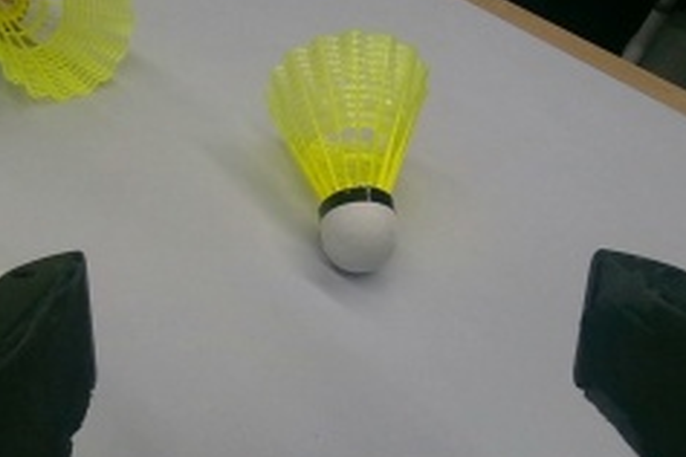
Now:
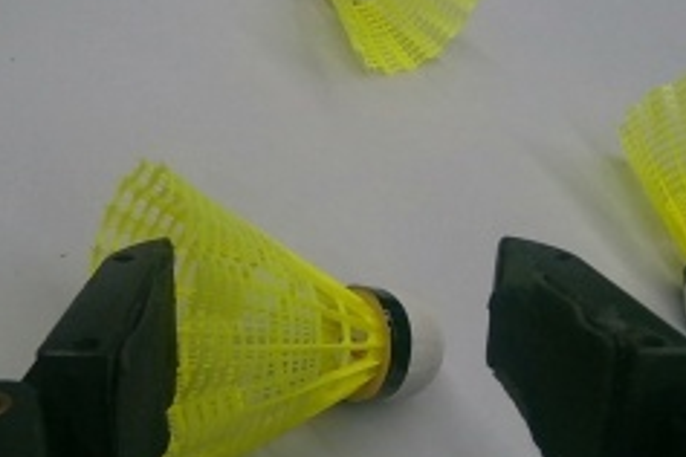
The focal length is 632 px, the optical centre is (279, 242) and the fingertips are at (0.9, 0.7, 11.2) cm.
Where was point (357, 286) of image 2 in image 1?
out of view
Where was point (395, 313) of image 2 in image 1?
out of view
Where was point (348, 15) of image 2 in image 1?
[7, 54]
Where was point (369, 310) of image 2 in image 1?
out of view
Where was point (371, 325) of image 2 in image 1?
out of view
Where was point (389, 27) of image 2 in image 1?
[65, 61]
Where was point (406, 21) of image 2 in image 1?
[80, 54]
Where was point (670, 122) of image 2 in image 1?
[285, 95]
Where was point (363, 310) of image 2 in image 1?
out of view
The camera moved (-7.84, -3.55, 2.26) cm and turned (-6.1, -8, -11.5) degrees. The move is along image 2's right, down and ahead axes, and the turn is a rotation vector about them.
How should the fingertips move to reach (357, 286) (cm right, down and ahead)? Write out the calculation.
Same point in image 1: out of view, so can't triangulate
Depth by eye ≈ 14.5 cm
Right of the camera = (x - centre x) * depth / focal length = (357 - 279) * 14.5 / 632 = 1.8 cm
Down from the camera = (y - centre y) * depth / focal length = (286 - 242) * 14.5 / 632 = 1.0 cm
Offset = (right, down, depth) - fingertips = (1.8, 1.0, 14.5) - (0.9, 0.7, 11.2) = (0.9, 0.3, 3.3) cm
If I closed now, would that point be between the fingertips? no
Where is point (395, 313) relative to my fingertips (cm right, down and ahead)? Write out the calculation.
Same point in image 1: out of view, so can't triangulate
Depth by eye ≈ 13.8 cm
Right of the camera = (x - centre x) * depth / focal length = (395 - 279) * 13.8 / 632 = 2.5 cm
Down from the camera = (y - centre y) * depth / focal length = (313 - 242) * 13.8 / 632 = 1.6 cm
Offset = (right, down, depth) - fingertips = (2.5, 1.6, 13.8) - (0.9, 0.7, 11.2) = (1.6, 0.9, 2.6) cm
If I closed now, would that point be between the fingertips? no
